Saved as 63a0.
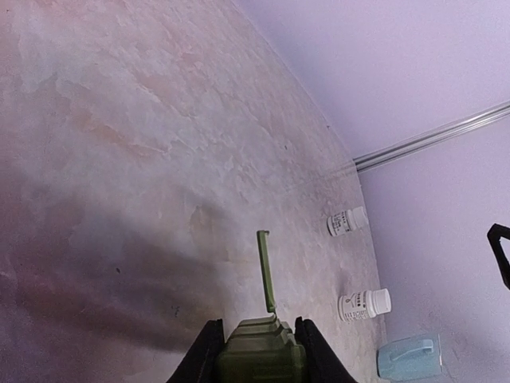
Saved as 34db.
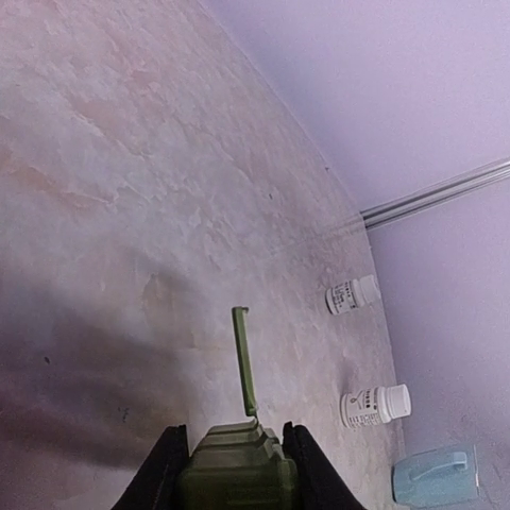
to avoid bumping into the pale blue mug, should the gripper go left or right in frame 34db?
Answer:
left
